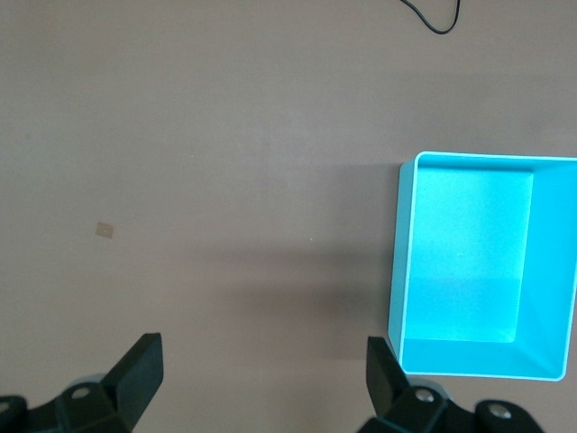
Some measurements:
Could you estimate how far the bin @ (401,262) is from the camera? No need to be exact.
The depth is 531 millimetres.
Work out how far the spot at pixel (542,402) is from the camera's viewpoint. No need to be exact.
Roughly 611 millimetres from the viewpoint.
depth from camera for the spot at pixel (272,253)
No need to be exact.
593 millimetres from the camera.
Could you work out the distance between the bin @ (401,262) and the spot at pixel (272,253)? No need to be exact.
I'd say 209 millimetres.
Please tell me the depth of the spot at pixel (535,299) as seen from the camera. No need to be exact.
Its depth is about 556 millimetres.
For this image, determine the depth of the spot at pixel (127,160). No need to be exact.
582 millimetres or so.
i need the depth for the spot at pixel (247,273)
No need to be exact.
597 millimetres or so.
